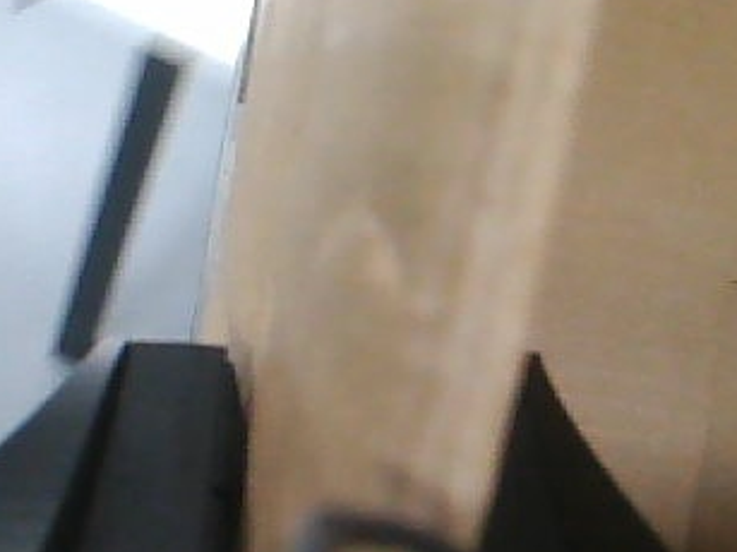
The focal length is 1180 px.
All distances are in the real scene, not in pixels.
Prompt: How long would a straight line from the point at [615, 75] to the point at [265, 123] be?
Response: The distance is about 21.7 centimetres.

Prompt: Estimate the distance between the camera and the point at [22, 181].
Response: 135.7 centimetres, roughly.

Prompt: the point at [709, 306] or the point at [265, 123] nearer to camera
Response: It looks like the point at [265, 123] is nearer.

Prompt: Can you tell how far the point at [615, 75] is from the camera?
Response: The point at [615, 75] sits about 33.7 centimetres away.

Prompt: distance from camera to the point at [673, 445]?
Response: 34.2 centimetres, roughly.

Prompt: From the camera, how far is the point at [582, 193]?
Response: Maybe 33.8 centimetres.

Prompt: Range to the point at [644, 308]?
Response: 34.1 centimetres, roughly.

